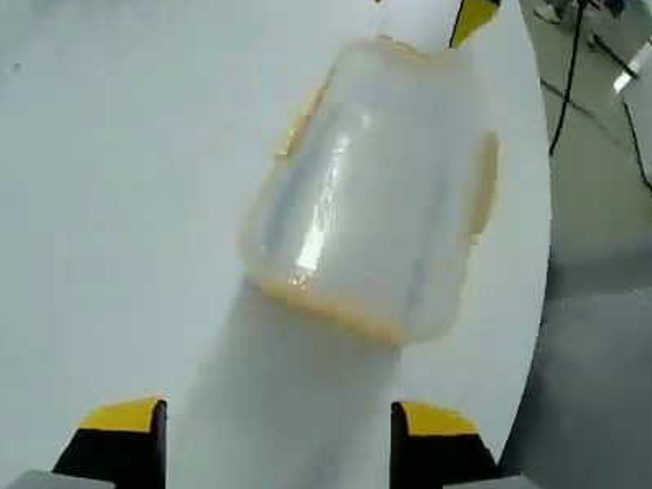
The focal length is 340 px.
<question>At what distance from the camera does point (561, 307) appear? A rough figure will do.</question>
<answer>24 cm</answer>
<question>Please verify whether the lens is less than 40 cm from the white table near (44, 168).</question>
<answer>Yes</answer>
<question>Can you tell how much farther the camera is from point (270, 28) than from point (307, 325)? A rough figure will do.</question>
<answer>8 cm</answer>
